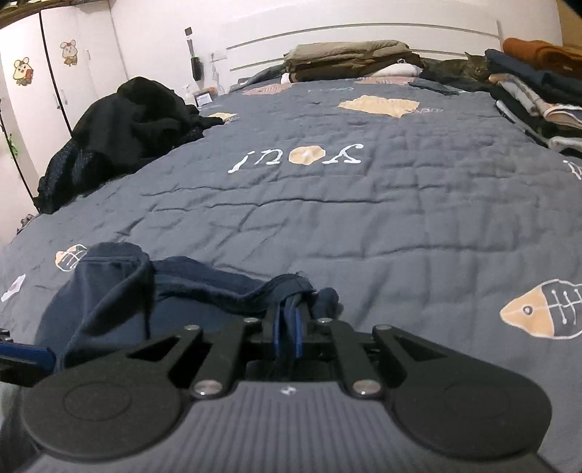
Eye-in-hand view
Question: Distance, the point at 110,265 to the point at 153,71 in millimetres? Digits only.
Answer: 2399

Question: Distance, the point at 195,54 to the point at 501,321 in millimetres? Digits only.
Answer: 2242

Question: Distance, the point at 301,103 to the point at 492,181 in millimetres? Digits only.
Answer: 636

